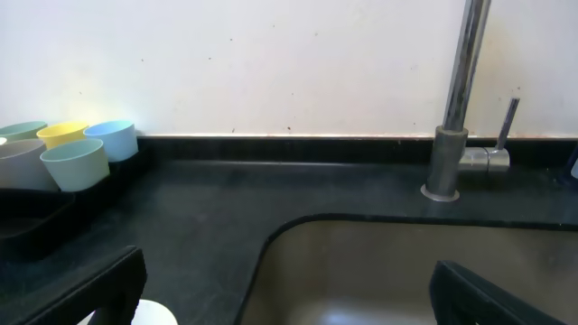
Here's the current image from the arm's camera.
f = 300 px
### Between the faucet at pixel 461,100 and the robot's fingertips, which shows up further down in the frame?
the robot's fingertips

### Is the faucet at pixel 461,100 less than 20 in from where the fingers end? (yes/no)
yes

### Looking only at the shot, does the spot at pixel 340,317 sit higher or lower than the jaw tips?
lower

